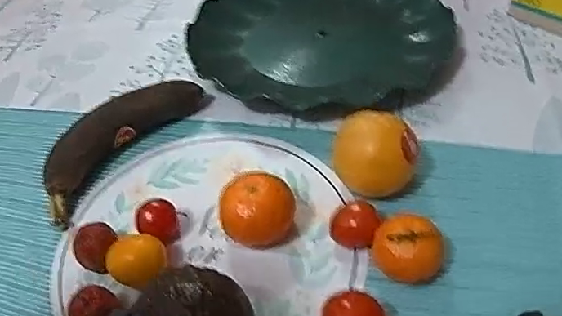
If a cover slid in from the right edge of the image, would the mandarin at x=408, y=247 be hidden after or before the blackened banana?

before

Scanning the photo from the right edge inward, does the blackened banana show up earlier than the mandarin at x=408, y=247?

no

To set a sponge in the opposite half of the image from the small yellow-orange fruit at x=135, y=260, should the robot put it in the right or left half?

right

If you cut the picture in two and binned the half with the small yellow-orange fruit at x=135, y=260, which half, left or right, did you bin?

left

